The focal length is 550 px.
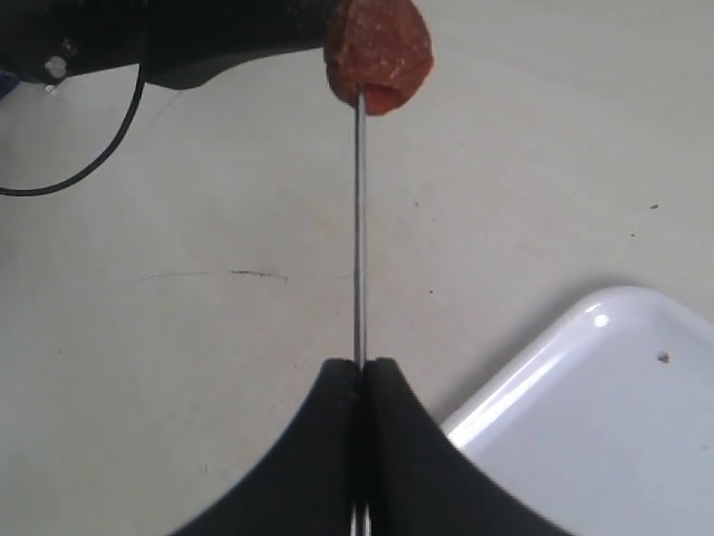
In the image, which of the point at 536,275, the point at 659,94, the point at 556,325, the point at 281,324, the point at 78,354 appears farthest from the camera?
the point at 78,354

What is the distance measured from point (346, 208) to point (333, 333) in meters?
0.106

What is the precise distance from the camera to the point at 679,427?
9.13 inches

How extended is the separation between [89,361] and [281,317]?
0.207 meters

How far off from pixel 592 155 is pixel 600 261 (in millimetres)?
74

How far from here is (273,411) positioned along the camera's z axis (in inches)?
13.73

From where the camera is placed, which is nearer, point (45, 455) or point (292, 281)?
point (292, 281)

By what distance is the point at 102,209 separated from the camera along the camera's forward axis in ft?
2.104

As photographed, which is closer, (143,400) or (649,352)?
(649,352)

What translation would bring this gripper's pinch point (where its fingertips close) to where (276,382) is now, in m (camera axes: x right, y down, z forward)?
(-0.053, 0.056, 0.241)

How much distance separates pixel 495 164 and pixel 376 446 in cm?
30.5

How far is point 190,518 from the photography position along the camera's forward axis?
1.106 ft

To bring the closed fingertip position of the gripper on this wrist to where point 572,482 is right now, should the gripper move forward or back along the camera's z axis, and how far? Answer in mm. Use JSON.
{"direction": "forward", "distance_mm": 121}

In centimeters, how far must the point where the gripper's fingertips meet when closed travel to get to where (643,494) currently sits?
17.1

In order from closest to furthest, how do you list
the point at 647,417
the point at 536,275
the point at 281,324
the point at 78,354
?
the point at 647,417 → the point at 536,275 → the point at 281,324 → the point at 78,354

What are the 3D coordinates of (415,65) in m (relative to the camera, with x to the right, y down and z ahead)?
(0.013, -0.039, 0.118)

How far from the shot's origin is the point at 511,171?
0.356 m

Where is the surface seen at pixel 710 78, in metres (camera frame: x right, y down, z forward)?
(0.204, -0.096, 0.319)

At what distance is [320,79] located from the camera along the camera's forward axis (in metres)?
0.546

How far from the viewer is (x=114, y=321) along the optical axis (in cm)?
49.9

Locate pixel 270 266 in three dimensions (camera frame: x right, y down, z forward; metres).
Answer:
(-0.066, 0.016, 0.428)

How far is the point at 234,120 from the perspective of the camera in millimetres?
594

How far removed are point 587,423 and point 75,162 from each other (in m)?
0.762

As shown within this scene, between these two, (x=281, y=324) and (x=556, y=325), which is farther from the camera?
(x=281, y=324)

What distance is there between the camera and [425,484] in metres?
0.072

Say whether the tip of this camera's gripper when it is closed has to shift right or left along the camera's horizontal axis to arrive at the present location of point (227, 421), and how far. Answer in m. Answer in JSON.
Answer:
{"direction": "left", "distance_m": 0.086}

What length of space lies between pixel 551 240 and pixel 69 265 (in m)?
0.514
